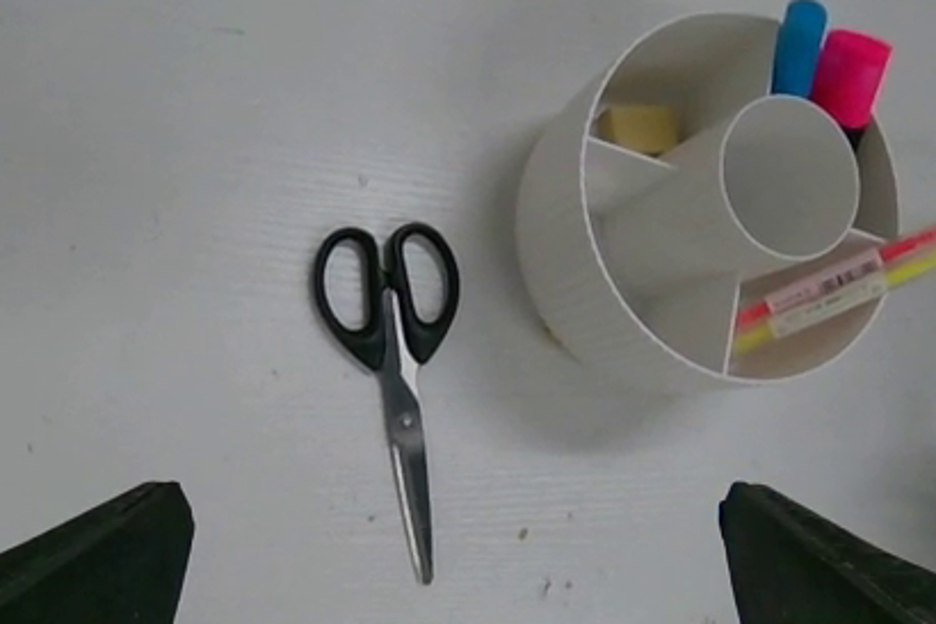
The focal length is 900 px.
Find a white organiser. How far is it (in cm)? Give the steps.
Location: (644, 252)
Edge pixels: (579, 93), (839, 353)
Span in the image = √((839 − 579)² + (353 − 93)²) = 368 px
Physical span ≈ 14.7 cm
Depth = focal length × physical span ÷ span in the image = 900 × 14.7 ÷ 368 = 36.0 cm
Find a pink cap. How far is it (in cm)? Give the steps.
Location: (852, 60)
Edge pixels: (816, 69), (877, 88)
Span in the image = √((877 − 816)² + (88 − 69)²) = 64 px
Physical span ≈ 2.5 cm
Depth = focal length × physical span ÷ span in the image = 900 × 2.5 ÷ 64 = 35.2 cm
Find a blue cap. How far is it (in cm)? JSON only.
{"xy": [807, 19], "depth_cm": 34.0}
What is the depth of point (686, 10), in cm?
45.3
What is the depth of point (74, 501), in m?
0.347
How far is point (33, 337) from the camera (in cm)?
34.6
